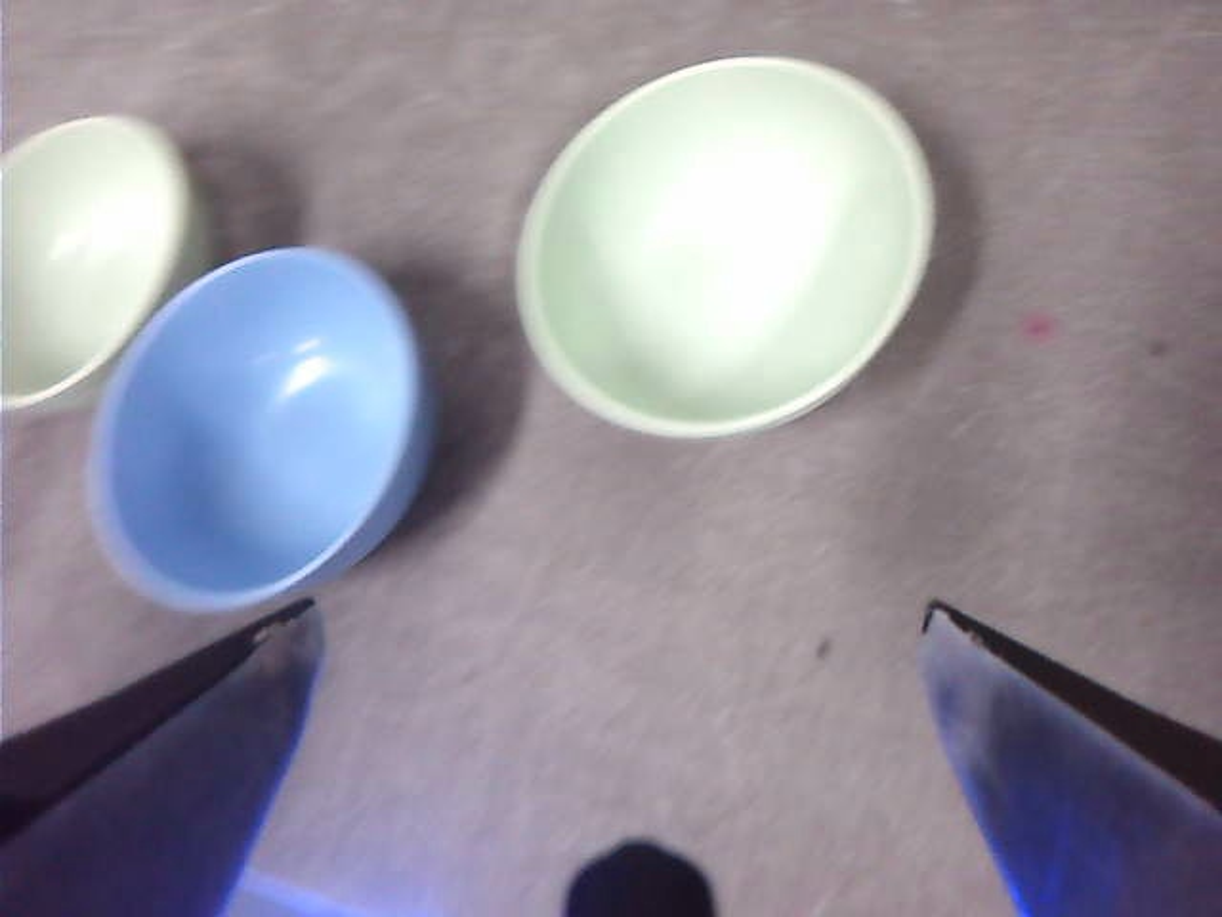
Is the breadth of the blue bowl at [264, 428] smaller than 0.3 m?
Answer:
yes
